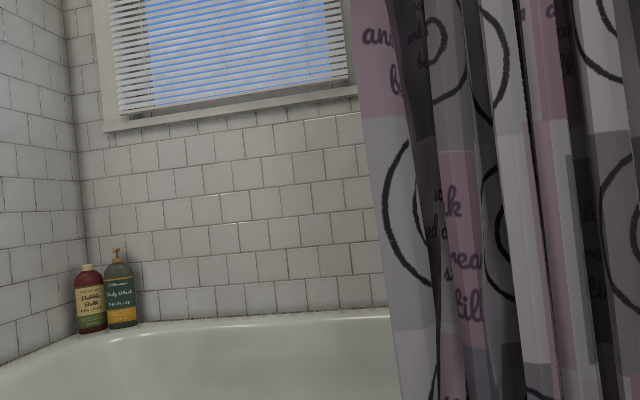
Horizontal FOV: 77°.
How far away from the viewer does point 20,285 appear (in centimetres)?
124.4

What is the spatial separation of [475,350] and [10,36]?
5.286ft

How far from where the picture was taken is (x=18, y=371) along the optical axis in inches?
43.74

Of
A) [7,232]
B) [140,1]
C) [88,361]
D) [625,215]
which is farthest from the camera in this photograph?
[140,1]

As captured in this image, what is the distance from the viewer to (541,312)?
488mm

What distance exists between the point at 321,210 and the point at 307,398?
1.991 ft

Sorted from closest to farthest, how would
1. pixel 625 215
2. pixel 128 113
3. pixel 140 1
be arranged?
pixel 625 215
pixel 128 113
pixel 140 1

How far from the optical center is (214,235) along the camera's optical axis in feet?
4.729

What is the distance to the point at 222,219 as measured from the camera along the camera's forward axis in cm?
143.9

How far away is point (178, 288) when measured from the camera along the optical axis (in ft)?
4.817

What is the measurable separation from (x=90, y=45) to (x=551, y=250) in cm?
167.2

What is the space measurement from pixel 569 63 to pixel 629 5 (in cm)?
10.2

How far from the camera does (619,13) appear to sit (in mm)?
557

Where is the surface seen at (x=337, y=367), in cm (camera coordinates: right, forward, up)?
(5.6, 128.7, -53.5)

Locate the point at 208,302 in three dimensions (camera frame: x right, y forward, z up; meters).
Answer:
(-0.401, 1.447, -0.368)

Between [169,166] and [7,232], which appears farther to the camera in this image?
[169,166]

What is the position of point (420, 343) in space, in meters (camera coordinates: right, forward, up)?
(0.125, 0.501, -0.179)

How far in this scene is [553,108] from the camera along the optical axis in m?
0.498

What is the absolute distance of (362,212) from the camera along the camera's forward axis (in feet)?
4.446

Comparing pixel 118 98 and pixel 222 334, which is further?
pixel 118 98

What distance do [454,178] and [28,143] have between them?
1.403m

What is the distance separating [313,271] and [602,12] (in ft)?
3.523

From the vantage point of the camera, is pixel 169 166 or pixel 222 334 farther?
pixel 169 166
